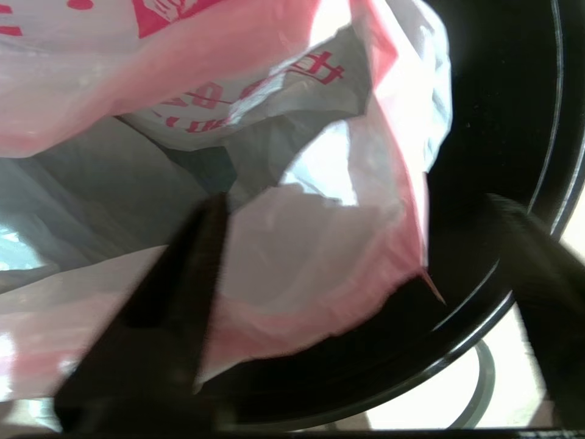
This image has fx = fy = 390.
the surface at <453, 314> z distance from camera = 7 inches
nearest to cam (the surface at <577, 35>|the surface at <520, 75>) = The surface at <577, 35>
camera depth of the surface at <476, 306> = 7 inches
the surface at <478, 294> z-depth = 7 inches
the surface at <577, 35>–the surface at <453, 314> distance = 5 inches
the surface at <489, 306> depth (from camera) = 6 inches
